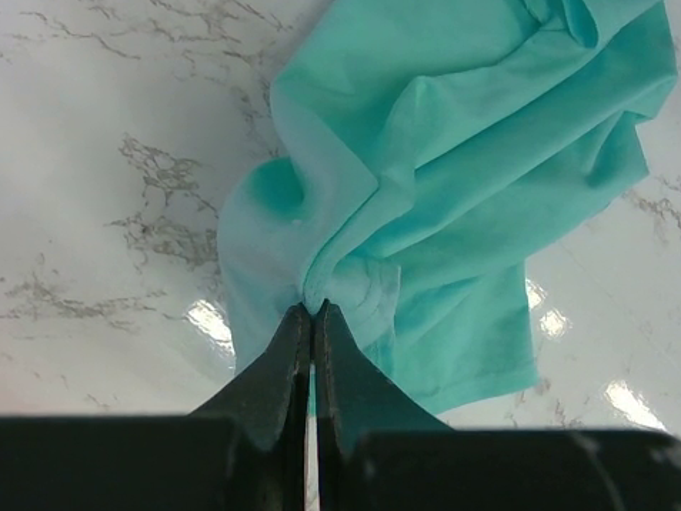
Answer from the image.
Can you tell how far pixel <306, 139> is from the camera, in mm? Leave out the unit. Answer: 272
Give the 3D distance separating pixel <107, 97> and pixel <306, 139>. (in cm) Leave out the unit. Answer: 13.8
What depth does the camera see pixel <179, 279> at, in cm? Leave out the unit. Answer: 34.5
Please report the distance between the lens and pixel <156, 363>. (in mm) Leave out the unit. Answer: 349
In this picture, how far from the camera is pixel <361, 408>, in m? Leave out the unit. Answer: 0.081
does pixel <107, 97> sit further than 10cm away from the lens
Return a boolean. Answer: True
